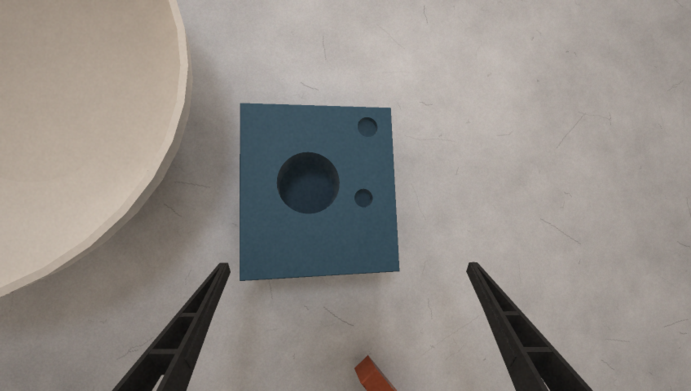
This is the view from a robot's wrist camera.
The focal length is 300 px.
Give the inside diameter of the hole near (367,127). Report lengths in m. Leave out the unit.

0.01

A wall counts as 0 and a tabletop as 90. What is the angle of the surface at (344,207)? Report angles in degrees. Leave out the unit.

90

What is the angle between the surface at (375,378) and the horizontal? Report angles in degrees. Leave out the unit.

2

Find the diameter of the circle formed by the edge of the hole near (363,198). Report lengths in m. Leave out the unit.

0.01

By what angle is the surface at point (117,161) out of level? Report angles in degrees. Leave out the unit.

11

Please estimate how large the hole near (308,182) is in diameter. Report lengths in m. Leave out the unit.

0.03

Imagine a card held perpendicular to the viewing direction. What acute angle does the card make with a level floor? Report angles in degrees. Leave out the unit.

11

